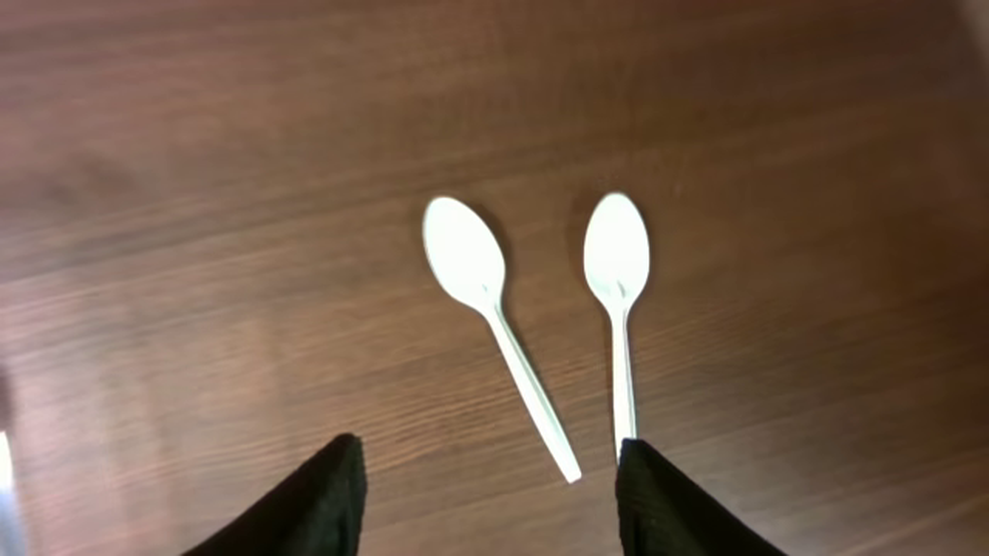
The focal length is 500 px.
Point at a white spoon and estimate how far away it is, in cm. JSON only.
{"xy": [461, 244], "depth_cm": 27.1}
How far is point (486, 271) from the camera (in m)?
0.272
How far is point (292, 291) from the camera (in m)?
0.273
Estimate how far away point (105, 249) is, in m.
0.268
